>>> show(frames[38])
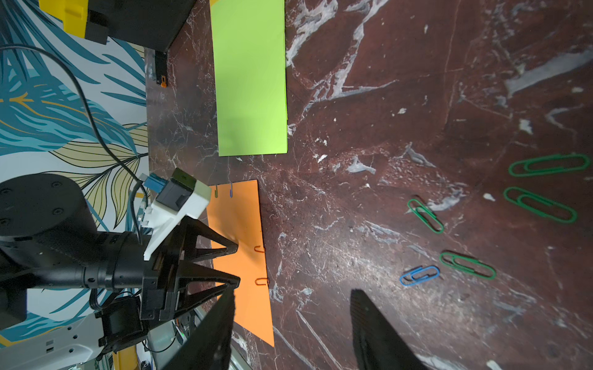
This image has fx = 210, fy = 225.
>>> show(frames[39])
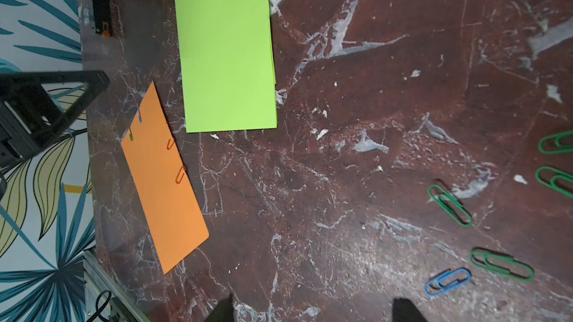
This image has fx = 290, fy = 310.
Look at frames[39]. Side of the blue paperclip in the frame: right.
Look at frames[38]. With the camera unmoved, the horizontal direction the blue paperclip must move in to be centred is left.
